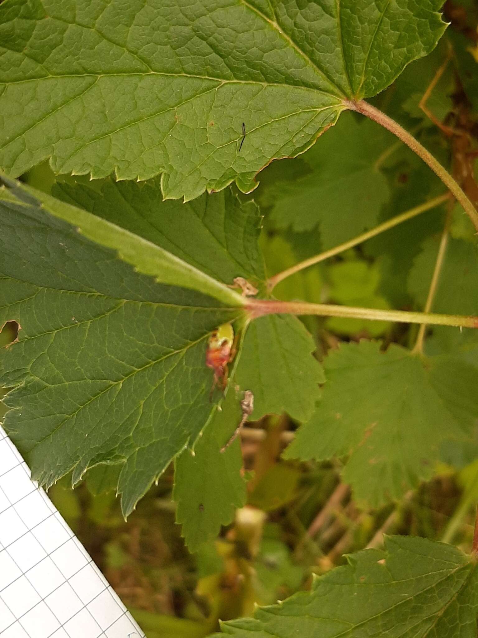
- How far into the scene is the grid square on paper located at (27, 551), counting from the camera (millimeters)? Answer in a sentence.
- From where the picture was taken, the grid square on paper located at (27, 551) is about 135 mm away.
